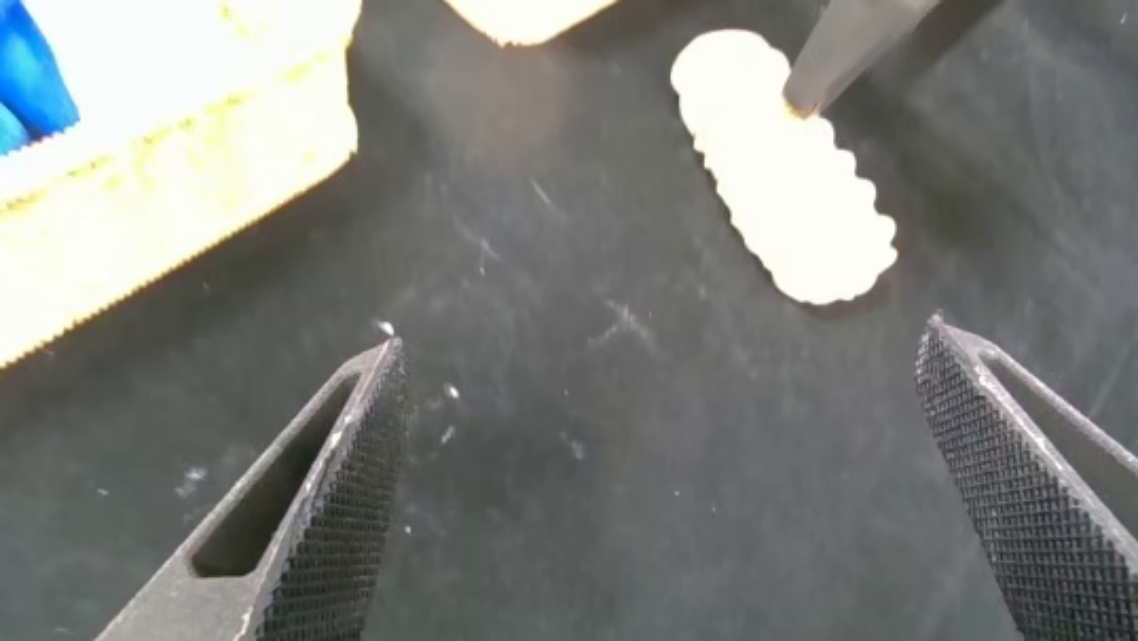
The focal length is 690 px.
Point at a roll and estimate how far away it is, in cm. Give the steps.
Pixel: (785, 172)
Opposite edges: (693, 41), (861, 293)
Apparent span = √((861 − 693)² + (293 − 41)²) = 303 px
True span ≈ 14.9 cm
Distance from the camera = focal length × true span / apparent span = 690 × 14.9 / 303 = 33.9 cm
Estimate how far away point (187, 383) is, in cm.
22.7
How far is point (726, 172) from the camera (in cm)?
32.5
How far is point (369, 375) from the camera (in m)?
0.108
